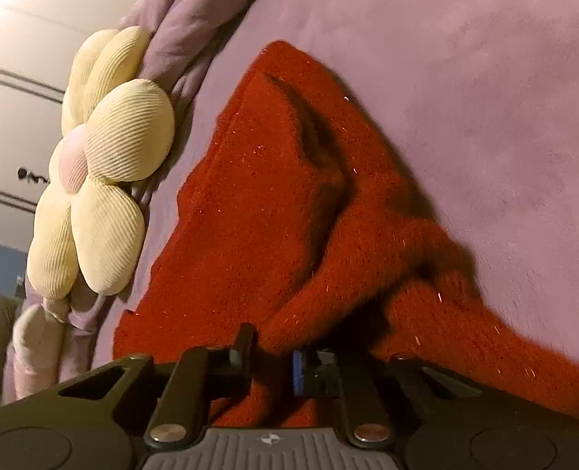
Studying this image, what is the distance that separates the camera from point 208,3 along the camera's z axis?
1.227ft

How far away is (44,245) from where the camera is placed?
50.8cm

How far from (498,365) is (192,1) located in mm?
501

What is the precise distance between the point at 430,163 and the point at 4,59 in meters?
2.18

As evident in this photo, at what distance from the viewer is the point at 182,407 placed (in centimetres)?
6.3

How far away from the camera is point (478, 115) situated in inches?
4.43

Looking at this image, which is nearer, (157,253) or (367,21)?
(367,21)

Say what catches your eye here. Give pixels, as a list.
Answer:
- sweater (274,216)

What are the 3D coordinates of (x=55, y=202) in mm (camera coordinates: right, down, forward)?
(-445, -68, 549)

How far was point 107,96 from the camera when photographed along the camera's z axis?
0.41 metres

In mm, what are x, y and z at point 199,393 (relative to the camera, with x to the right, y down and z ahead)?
(-20, 35, 69)

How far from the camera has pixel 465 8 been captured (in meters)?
0.12

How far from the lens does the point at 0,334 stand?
4.167ft

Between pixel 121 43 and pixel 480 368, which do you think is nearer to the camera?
pixel 480 368

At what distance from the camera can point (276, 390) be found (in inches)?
4.72

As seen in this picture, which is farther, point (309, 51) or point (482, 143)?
point (309, 51)

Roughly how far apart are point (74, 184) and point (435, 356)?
0.62 m

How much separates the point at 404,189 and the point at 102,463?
11.9 centimetres
